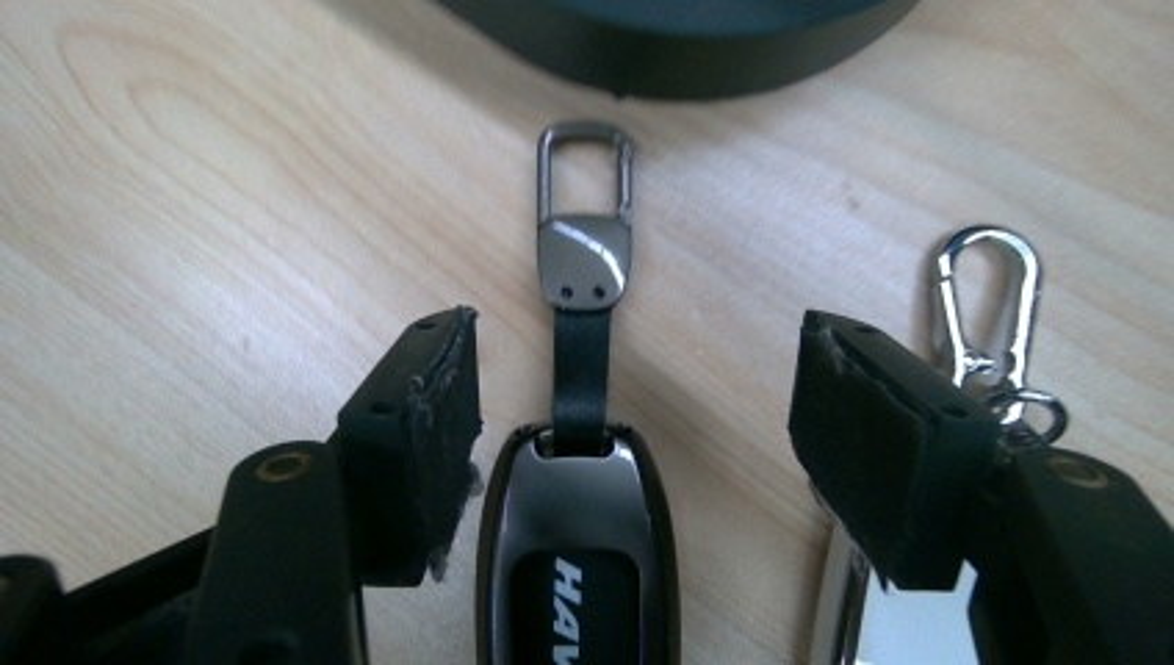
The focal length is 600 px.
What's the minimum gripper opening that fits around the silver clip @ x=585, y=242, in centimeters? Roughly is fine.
It's about 2 centimeters across.
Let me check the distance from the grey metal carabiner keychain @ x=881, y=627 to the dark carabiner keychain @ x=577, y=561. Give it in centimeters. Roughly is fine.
About 7 centimeters apart.
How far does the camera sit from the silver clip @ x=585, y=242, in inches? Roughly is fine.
I'd estimate 5 inches.
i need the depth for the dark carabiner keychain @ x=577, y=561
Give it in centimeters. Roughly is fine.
12 centimeters, roughly.
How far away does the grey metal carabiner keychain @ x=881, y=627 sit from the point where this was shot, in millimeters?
Around 127 millimeters.
